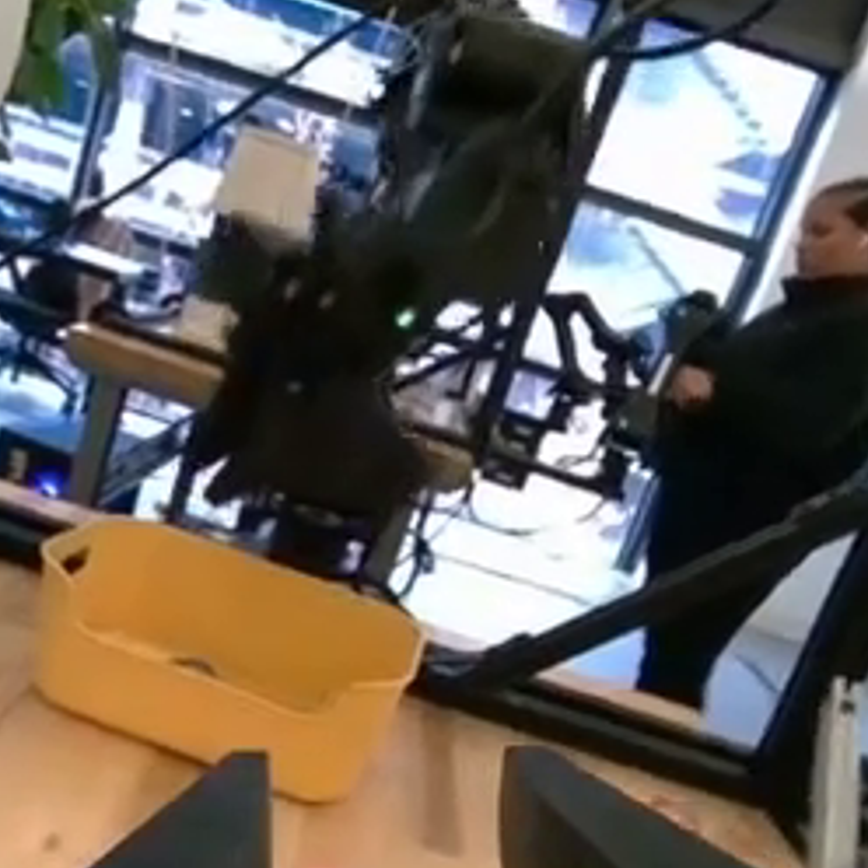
The real width of the shallow yellow-orange plastic bin at pixel (211, 614) is roughly 0.189 m.
